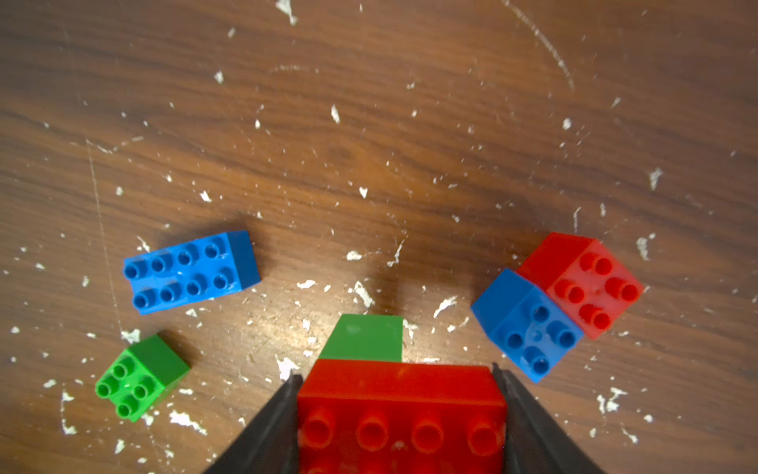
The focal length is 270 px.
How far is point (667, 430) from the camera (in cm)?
16.1
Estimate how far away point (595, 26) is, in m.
0.143
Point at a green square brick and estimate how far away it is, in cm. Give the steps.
Location: (148, 369)
Opposite edges: (119, 356), (162, 399)
Size in pixels = √((162 − 119)² + (399 − 356)²) = 61 px
True size ≈ 3.4 cm
Distance from the camera = focal length × true size / size in pixels = 270 × 3.4 / 61 = 15.0 cm
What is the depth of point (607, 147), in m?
0.148
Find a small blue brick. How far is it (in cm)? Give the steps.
Location: (198, 270)
Opposite edges: (184, 244), (198, 301)
Size in pixels = √((198 − 184)² + (301 − 244)²) = 59 px
True size ≈ 3.1 cm
Distance from the camera = focal length × true size / size in pixels = 270 × 3.1 / 59 = 14.2 cm
